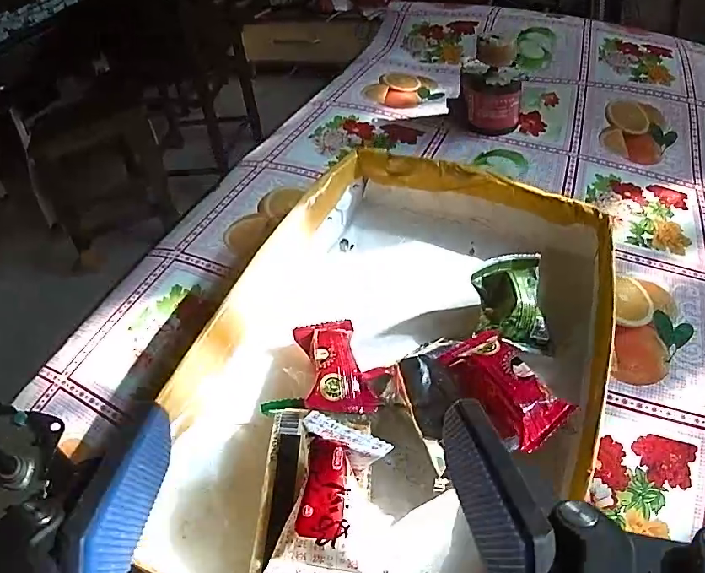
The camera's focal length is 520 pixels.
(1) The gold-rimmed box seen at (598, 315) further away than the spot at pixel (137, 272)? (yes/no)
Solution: No
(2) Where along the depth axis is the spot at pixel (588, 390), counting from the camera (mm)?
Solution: 241 millimeters
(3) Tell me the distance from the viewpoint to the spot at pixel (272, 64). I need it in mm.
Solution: 2244 millimeters
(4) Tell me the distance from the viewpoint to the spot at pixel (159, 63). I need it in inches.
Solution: 61.9 inches
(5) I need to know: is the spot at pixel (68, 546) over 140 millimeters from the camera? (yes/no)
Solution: No
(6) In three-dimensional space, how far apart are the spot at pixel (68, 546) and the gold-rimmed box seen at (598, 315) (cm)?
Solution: 27.8 centimeters
